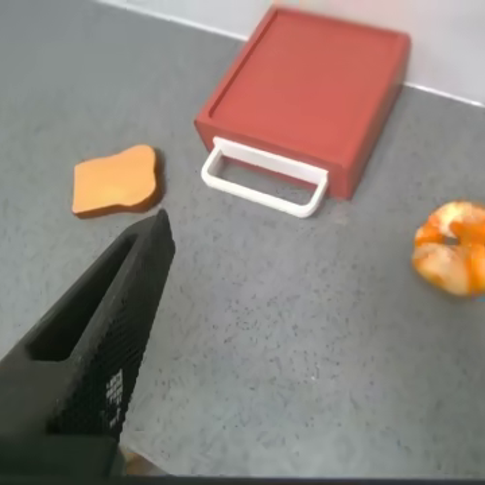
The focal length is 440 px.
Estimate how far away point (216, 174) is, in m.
0.574
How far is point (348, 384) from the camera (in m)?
0.447
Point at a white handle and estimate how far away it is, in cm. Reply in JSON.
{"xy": [255, 156], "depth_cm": 52.3}
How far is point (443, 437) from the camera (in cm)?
41.6
